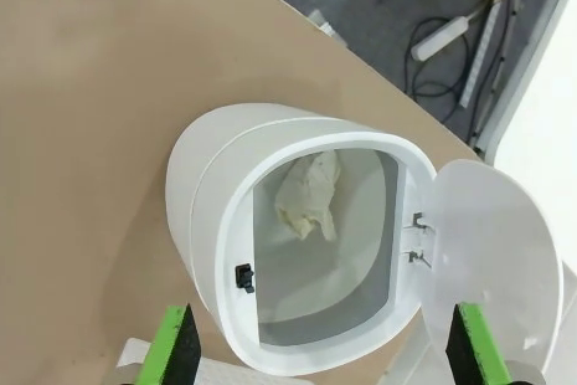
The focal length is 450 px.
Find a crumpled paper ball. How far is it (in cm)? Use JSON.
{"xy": [309, 195], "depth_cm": 32.9}
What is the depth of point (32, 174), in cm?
25.3
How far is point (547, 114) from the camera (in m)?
0.52
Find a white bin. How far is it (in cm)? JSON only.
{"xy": [205, 212], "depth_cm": 20.5}
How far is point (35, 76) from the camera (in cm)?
23.8
